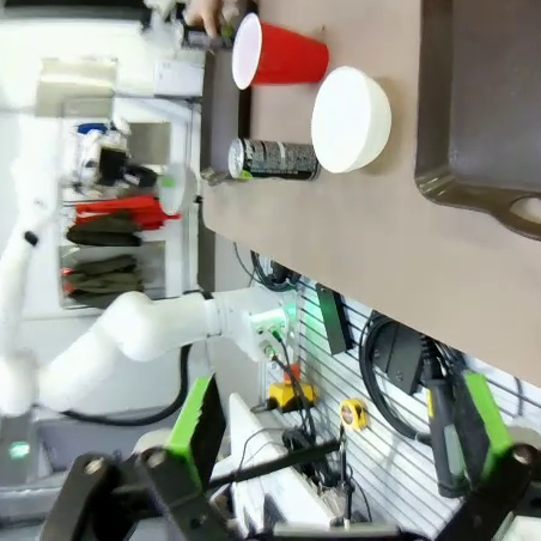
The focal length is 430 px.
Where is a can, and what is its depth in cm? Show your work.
Position in the image: (253, 158)
Edge pixels: (273, 177), (274, 141)
Size in the image = sqrt((274 - 273)^2 + (177 - 141)^2) = 36 px
Real size ≈ 4.6 cm
Distance = focal length * real size / size in the image = 430 * 4.6 / 36 = 54.9 cm
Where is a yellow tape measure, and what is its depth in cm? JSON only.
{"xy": [354, 418], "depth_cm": 77.6}
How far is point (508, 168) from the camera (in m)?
0.33
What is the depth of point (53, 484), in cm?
279.8
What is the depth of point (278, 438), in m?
1.04
